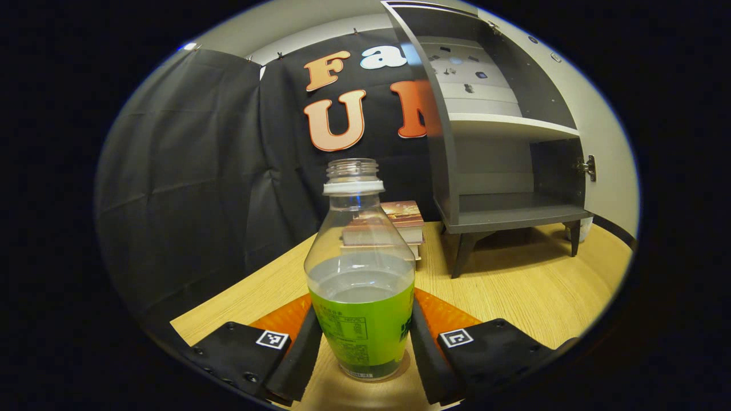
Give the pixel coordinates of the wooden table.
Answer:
(514, 285)

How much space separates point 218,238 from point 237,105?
2.449ft

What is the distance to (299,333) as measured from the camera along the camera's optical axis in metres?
0.07

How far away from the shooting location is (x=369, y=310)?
76 mm

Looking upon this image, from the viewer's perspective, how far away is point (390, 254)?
9.0 centimetres

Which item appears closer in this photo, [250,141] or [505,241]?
[505,241]

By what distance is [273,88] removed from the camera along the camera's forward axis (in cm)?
72.9

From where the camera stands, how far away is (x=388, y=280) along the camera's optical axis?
0.08 meters

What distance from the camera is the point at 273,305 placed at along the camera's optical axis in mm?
268

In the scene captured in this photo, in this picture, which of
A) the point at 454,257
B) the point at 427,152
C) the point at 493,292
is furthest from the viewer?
the point at 427,152

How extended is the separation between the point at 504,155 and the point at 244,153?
104.3cm

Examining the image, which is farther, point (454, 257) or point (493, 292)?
point (454, 257)

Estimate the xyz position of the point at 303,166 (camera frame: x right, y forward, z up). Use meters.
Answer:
(-0.297, 0.817, 0.224)

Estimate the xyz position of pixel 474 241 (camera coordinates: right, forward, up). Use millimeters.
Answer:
(197, 285, -70)

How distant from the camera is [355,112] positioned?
0.66m

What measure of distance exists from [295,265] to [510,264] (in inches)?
20.90

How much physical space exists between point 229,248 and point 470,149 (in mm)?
974

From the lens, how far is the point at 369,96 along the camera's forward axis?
0.63 metres
